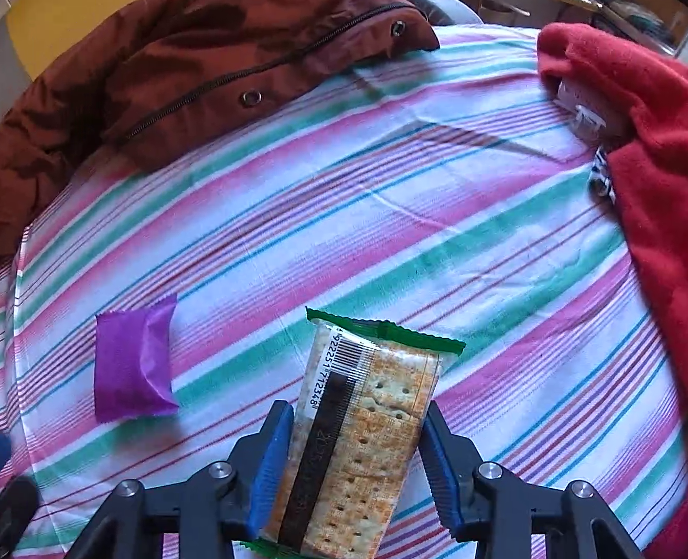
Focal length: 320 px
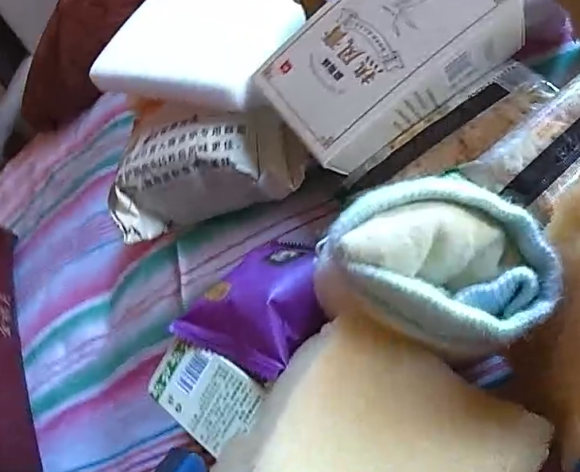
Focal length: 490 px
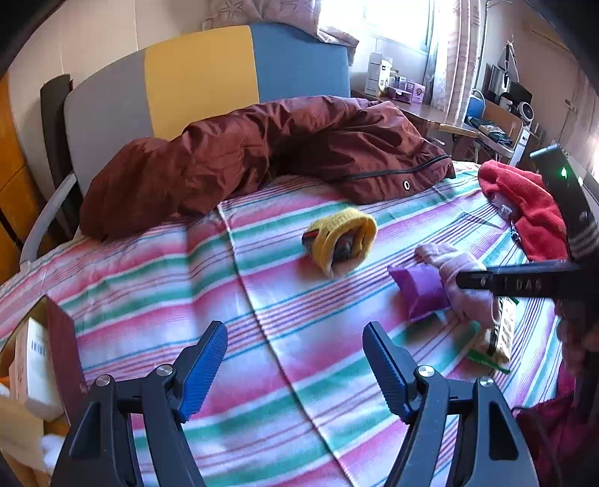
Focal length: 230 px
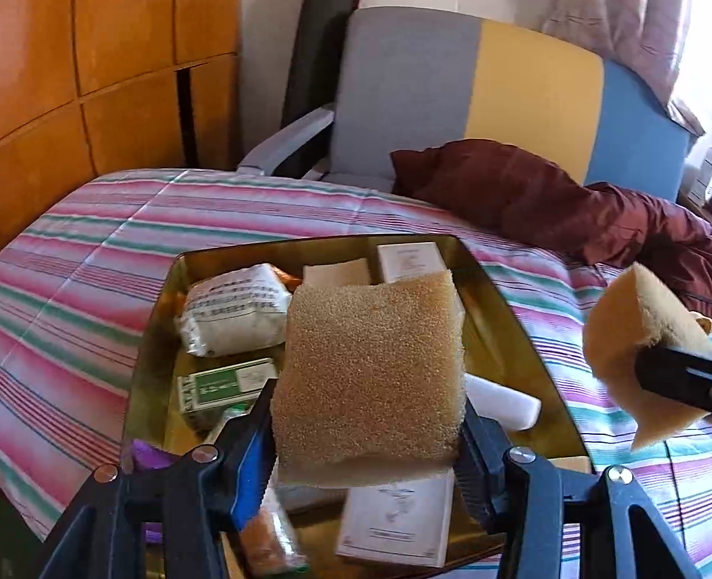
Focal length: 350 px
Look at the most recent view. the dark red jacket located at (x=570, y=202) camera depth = 360 mm
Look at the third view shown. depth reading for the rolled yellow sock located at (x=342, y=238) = 185 mm
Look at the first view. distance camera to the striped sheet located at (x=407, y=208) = 171 mm
